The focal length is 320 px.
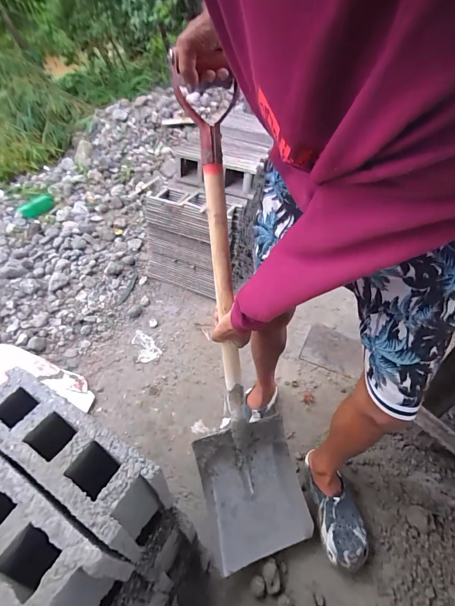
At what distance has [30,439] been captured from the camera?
559 mm

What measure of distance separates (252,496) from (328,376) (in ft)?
1.672

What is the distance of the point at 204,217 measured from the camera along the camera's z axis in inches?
51.20

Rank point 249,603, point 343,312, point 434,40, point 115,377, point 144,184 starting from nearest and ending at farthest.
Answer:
1. point 434,40
2. point 249,603
3. point 115,377
4. point 343,312
5. point 144,184

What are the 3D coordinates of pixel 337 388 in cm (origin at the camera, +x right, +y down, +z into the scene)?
(38.1, 29.7, 109.8)

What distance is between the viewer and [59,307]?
1384 millimetres

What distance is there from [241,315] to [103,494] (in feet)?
1.158

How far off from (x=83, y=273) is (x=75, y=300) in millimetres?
196

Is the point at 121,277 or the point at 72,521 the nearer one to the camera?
the point at 72,521

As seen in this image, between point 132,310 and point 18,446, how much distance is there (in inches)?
33.37

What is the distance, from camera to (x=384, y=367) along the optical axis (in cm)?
49.0

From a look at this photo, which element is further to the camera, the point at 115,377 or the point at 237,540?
the point at 115,377

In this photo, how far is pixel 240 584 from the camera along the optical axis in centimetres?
73.8

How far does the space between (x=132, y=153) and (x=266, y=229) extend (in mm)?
2250

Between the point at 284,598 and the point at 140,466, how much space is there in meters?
0.524

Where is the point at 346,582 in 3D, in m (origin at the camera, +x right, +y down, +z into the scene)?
(0.278, 0.653, 0.739)

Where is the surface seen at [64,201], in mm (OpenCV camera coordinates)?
(-1113, -694, 2155)

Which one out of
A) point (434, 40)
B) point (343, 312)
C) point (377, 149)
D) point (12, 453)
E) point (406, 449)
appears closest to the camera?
point (434, 40)

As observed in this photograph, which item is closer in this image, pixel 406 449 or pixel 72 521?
pixel 72 521

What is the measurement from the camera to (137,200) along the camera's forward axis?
2109 mm

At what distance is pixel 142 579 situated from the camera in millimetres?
588

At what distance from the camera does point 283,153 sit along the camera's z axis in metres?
0.245

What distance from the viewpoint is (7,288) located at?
1.444 meters
